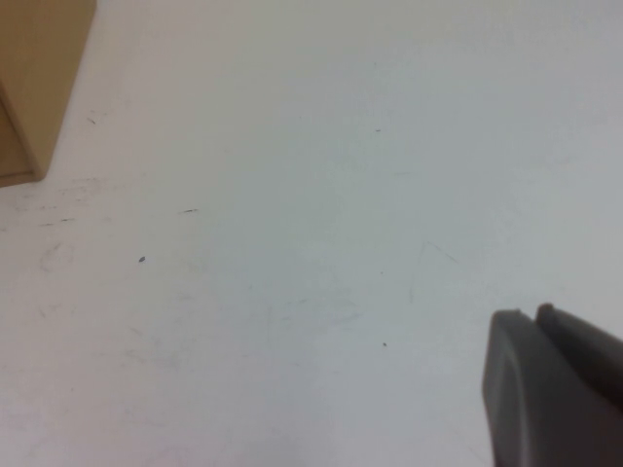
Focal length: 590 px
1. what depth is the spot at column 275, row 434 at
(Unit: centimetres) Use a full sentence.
The spot at column 275, row 434 appears at a camera distance of 25.1 centimetres.
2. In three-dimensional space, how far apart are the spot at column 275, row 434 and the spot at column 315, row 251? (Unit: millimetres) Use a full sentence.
Between the spot at column 275, row 434 and the spot at column 315, row 251, the distance is 114 millimetres.
